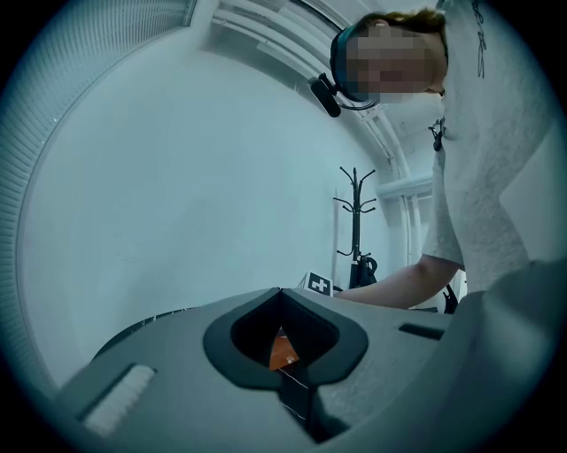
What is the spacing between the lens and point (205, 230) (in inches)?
22.41

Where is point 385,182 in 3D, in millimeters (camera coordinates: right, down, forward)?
(1728, -702, 1850)

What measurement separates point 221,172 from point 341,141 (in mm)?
1448

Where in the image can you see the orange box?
[283,351]

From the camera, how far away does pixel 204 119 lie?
591 mm

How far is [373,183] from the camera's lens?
1.711 m

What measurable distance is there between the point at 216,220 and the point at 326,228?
769 mm

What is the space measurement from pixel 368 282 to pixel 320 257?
1.256 ft

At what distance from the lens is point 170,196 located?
49.4 centimetres

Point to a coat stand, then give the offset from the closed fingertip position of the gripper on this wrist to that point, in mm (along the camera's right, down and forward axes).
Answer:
[354, 222], offset (531, -69, 811)

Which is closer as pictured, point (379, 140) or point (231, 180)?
point (231, 180)

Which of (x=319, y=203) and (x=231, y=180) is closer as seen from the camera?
(x=231, y=180)

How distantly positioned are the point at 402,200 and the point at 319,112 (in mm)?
1706

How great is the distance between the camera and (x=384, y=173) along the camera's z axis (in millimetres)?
1892

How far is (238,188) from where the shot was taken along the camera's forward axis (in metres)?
0.677

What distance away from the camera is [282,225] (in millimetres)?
793

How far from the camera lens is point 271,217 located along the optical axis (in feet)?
2.498

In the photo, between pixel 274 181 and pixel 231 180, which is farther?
pixel 274 181

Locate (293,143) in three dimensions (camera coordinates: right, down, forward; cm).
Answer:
(8.8, -62.2, 93.1)
